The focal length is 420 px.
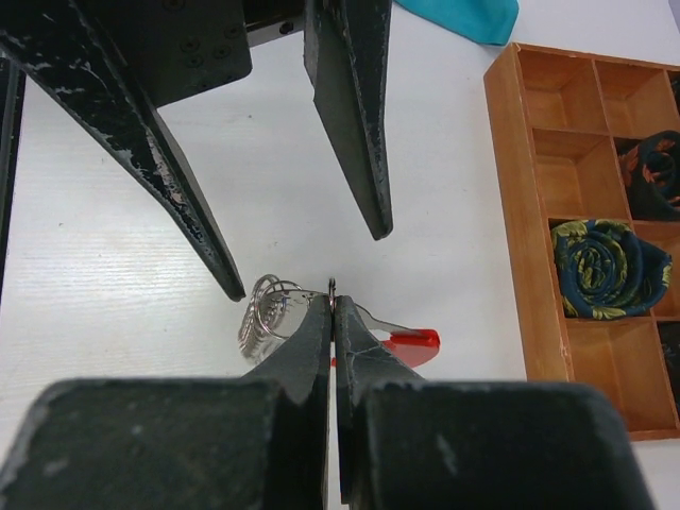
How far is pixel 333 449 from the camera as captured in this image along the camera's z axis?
7.1 cm

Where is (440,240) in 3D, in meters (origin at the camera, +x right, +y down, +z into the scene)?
(0.088, -0.014, 0.361)

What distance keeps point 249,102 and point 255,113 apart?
0.037ft

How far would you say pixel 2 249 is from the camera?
0.290 meters

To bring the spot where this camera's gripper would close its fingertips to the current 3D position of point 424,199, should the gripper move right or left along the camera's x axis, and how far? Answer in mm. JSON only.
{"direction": "right", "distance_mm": 77}

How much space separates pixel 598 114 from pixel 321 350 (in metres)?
0.413

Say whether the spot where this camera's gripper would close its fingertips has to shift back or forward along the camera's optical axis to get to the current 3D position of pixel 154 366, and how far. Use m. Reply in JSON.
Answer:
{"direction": "forward", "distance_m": 0.140}

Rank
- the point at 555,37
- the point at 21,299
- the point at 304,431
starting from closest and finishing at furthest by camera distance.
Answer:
the point at 304,431 → the point at 21,299 → the point at 555,37

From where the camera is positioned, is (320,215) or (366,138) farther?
(320,215)

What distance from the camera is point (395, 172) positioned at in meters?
0.370

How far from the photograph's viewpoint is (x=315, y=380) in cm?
7.4

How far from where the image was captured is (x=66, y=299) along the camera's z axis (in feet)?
0.951

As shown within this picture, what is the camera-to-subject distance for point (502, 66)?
1.278ft

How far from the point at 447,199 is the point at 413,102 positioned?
10.1cm

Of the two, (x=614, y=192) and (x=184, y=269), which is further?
(x=614, y=192)

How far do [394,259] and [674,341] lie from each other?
0.741 feet

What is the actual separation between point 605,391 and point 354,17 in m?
0.378

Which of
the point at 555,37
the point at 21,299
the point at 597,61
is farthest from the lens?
the point at 555,37

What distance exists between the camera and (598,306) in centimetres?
31.0

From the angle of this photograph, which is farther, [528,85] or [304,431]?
[528,85]

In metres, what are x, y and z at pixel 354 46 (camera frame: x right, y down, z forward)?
(0.004, -0.056, 0.110)

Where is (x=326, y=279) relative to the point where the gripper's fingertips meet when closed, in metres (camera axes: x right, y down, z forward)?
(-0.009, 0.002, 0.182)

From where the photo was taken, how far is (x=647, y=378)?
0.331m

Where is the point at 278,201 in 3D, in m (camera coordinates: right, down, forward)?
(-0.050, -0.045, 0.341)

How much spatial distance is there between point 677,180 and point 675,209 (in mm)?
47

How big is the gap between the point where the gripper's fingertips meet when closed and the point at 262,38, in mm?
101

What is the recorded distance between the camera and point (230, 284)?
0.132 meters
